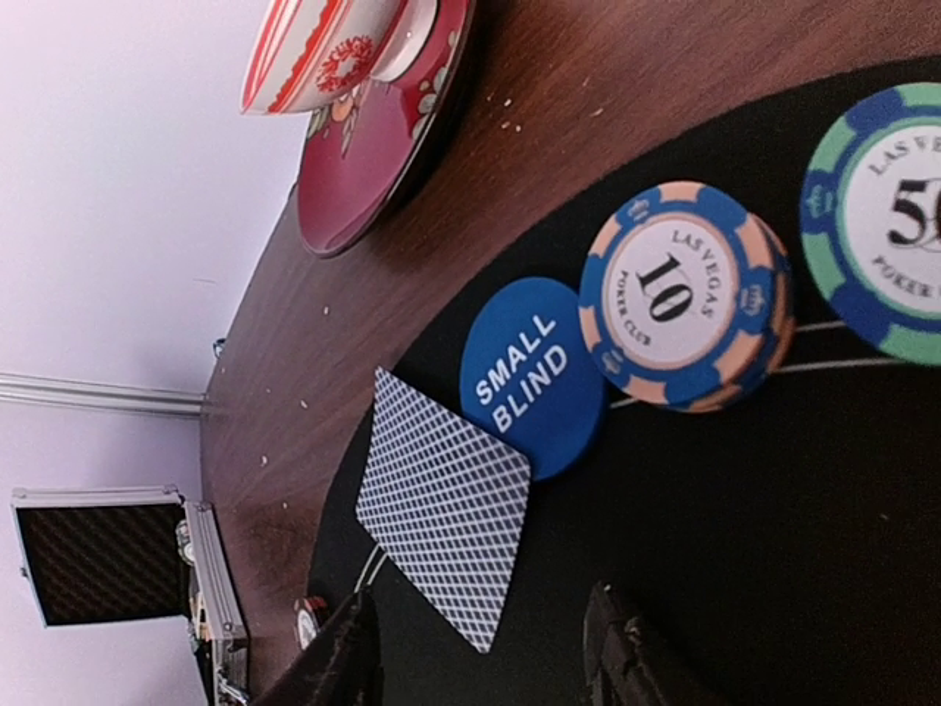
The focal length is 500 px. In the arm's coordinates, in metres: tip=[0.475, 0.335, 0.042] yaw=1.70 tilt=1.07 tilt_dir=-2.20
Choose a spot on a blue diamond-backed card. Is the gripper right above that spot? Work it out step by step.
Blue diamond-backed card: pixel (446, 489)
Going straight down, the gripper lands at: (562, 597)
Gap right in the image: about -0.041 m
Gap up in the image: about 0.026 m
Image right, in the arm's axes = (cos(yaw), sin(yaw)) = (cos(1.70), sin(1.70)) = (-0.129, 0.992)
Image up, in the arm's axes = (-sin(yaw), cos(yaw)) = (-0.992, -0.129)
Move = gap right * image right + gap up * image up = -0.041 * (-0.129, 0.992) + 0.026 * (-0.992, -0.129) = (-0.021, -0.044) m
New position = tip + move = (0.475, 0.335) + (-0.021, -0.044) = (0.454, 0.291) m
Distance to move = sqrt((-0.021)^2 + (-0.044)^2) = 0.049 m
Lined up (within 0.02 m)? 0.049 >= 0.02, so no
